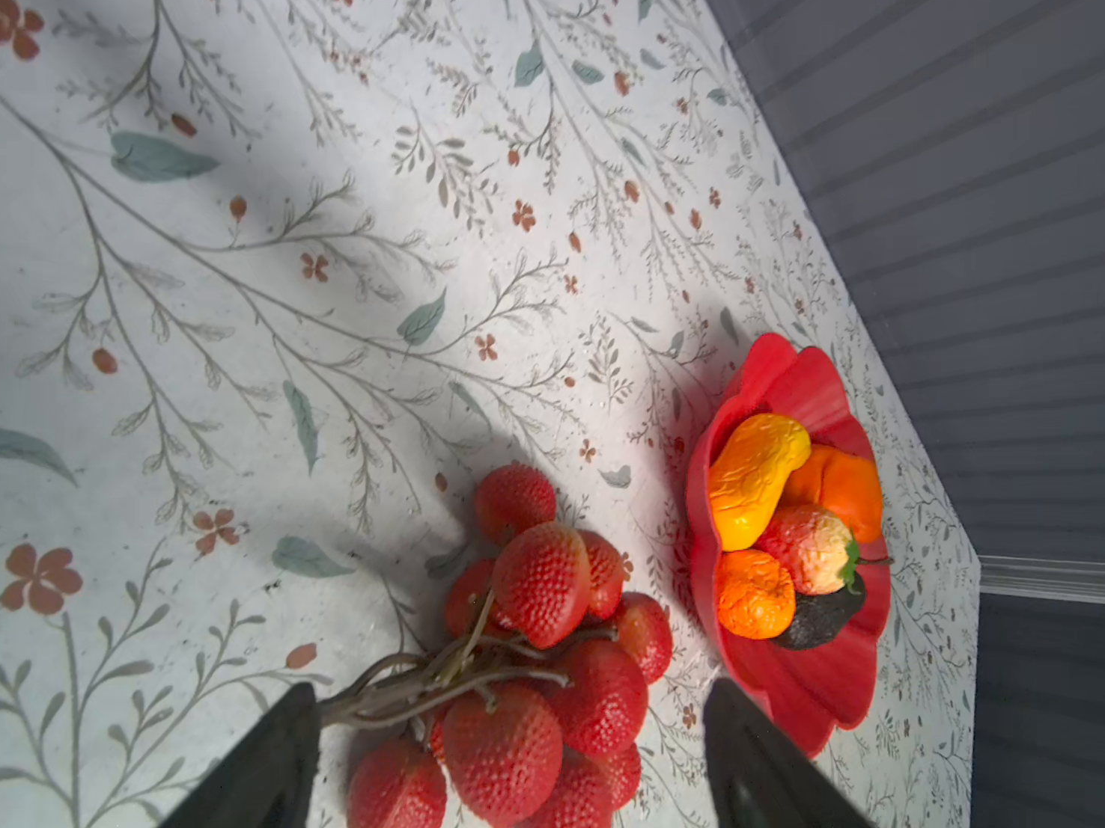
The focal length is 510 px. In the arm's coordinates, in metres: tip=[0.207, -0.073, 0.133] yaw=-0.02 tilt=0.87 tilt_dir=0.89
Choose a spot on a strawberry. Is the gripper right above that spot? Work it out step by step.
Strawberry: at (517, 491)
Where the gripper would land: (311, 616)
Gap right in the picture: about 0.075 m
Gap up in the picture: about 0.046 m
Picture right, in the arm's axes = (cos(yaw), sin(yaw)) = (cos(-0.02), sin(-0.02)) = (1.000, -0.020)
Picture up, in the arm's axes = (-sin(yaw), cos(yaw)) = (0.020, 1.000)
Move = gap right * picture right + gap up * picture up = 0.075 * (1.000, -0.020) + 0.046 * (0.020, 1.000) = (0.076, 0.044) m
Target = tip + move = (0.207, -0.073) + (0.076, 0.044) = (0.283, -0.029) m
Distance to move = sqrt(0.076^2 + 0.044^2) = 0.088 m
Lined up (within 0.02 m)? 0.088 >= 0.02, so no
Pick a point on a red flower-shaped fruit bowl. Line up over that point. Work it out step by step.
Red flower-shaped fruit bowl: at (811, 687)
Where the gripper would land: (311, 616)
Gap right in the picture: about 0.334 m
Gap up in the picture: about -0.075 m
Picture right, in the arm's axes = (cos(yaw), sin(yaw)) = (cos(-0.02), sin(-0.02)) = (1.000, -0.020)
Picture up, in the arm's axes = (-sin(yaw), cos(yaw)) = (0.020, 1.000)
Move = gap right * picture right + gap up * picture up = 0.334 * (1.000, -0.020) + (-0.075) * (0.020, 1.000) = (0.333, -0.082) m
Target = tip + move = (0.207, -0.073) + (0.333, -0.082) = (0.540, -0.155) m
Distance to move = sqrt(0.333^2 + (-0.082)^2) = 0.343 m
Lined up before the move (within 0.02 m)? 0.343 >= 0.02, so no
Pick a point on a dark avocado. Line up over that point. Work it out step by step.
Dark avocado: at (821, 612)
Where the gripper would land: (311, 616)
Gap right in the picture: about 0.319 m
Gap up in the picture: about -0.025 m
Picture right, in the arm's axes = (cos(yaw), sin(yaw)) = (cos(-0.02), sin(-0.02)) = (1.000, -0.020)
Picture up, in the arm's axes = (-sin(yaw), cos(yaw)) = (0.020, 1.000)
Move = gap right * picture right + gap up * picture up = 0.319 * (1.000, -0.020) + (-0.025) * (0.020, 1.000) = (0.319, -0.031) m
Target = tip + move = (0.207, -0.073) + (0.319, -0.031) = (0.526, -0.104) m
Distance to move = sqrt(0.319^2 + (-0.031)^2) = 0.321 m
Lined up before the move (within 0.02 m)? 0.321 >= 0.02, so no
